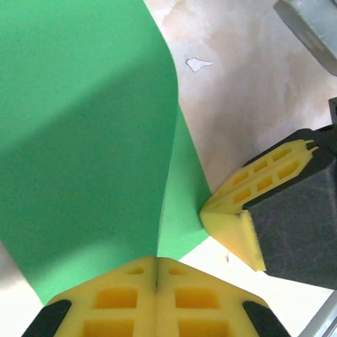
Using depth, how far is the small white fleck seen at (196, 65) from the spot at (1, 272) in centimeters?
About 13.0 centimetres, straight-line.
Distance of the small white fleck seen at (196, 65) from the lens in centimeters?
About 14.4 centimetres.
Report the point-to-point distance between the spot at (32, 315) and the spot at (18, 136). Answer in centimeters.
My estimate is 7.3 centimetres.
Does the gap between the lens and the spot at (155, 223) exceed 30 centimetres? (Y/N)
N
